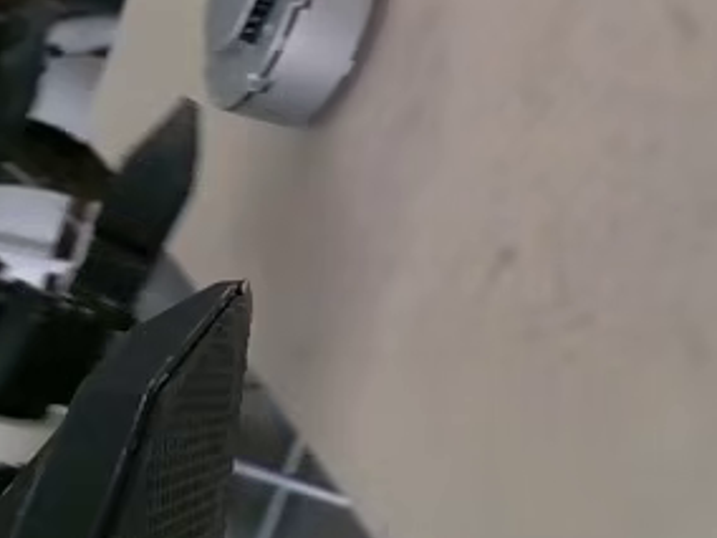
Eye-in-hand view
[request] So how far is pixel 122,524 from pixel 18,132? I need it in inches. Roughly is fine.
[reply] 8
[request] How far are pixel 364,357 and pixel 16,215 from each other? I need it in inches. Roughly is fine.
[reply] 4
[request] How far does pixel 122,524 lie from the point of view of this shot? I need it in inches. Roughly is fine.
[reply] 3
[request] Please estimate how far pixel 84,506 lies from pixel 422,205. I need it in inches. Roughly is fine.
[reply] 8
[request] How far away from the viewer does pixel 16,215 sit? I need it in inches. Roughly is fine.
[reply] 11
